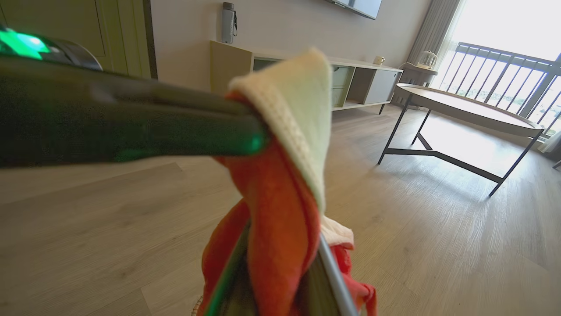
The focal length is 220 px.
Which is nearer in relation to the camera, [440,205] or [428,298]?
[428,298]

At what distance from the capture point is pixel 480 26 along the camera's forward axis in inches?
108.85

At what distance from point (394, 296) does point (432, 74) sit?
10.041 feet

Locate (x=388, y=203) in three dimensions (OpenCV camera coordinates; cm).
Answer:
(54.4, 22.1, 106.8)

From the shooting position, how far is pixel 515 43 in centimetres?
256.7

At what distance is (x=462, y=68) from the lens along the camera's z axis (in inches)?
118.49

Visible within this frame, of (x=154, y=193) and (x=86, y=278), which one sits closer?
(x=86, y=278)

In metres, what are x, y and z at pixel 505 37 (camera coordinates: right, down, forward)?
(2.950, -1.586, 2.618)

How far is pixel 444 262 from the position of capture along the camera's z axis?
80.2cm

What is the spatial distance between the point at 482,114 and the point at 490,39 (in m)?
2.859

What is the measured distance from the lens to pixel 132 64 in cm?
114.5

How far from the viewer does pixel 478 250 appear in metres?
0.886

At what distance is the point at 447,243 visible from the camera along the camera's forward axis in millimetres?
893

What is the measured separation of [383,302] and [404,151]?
40.74 inches

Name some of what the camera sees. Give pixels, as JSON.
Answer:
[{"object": "balcony window", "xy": [504, 30]}]

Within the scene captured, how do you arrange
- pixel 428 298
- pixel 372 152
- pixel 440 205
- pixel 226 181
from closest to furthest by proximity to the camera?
1. pixel 428 298
2. pixel 226 181
3. pixel 440 205
4. pixel 372 152

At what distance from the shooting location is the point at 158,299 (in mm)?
543

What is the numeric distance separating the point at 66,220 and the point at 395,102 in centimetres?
372.0
